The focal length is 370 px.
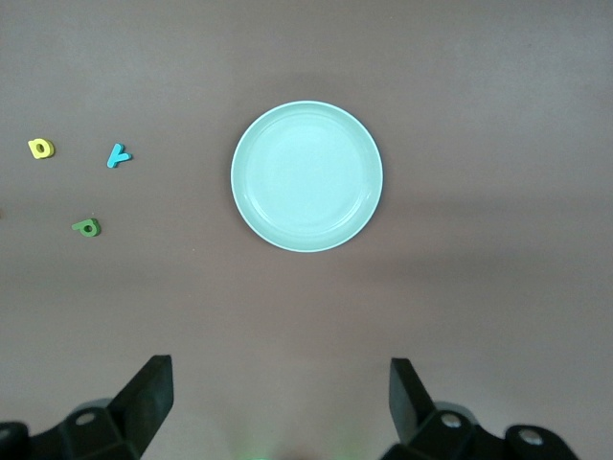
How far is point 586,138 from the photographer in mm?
496

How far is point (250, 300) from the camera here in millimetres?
559

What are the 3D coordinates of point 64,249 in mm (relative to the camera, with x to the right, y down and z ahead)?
(-355, 26, 533)

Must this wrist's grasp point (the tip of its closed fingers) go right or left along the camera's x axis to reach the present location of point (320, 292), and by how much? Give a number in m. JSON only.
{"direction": "right", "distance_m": 0.028}

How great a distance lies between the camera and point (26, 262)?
1.765 feet

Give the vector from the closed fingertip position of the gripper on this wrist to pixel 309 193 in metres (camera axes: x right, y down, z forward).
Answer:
(0.012, -0.112, 0.344)

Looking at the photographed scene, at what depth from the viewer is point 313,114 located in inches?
18.58

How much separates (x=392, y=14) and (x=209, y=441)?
710 mm

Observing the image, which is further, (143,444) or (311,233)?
(311,233)

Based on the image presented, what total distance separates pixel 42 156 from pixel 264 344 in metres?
0.408

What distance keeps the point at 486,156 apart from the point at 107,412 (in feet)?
1.698

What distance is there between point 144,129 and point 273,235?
22.0 centimetres

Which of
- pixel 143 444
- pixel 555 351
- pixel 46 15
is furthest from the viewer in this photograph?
pixel 555 351

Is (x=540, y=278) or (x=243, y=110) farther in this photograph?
(x=540, y=278)

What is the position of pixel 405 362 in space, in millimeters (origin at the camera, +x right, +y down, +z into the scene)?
(36, 49, 139)

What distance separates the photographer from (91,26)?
0.452 m

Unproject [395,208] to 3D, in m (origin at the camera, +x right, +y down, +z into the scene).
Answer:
(0.121, -0.032, 0.521)

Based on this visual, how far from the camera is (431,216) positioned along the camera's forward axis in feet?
1.720

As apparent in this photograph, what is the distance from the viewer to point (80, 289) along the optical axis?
551 mm

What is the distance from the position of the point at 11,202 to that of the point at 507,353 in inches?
30.49

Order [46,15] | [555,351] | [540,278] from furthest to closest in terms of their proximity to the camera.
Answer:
[555,351] → [540,278] → [46,15]

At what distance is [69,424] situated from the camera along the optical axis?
10.3 centimetres

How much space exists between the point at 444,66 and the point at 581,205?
281 mm

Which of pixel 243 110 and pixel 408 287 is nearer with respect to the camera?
pixel 243 110

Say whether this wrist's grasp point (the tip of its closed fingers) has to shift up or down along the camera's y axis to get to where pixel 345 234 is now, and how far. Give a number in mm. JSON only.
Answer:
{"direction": "up", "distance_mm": 56}

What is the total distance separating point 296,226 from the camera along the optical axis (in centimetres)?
51.9

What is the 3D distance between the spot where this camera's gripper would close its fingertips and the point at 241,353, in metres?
0.452
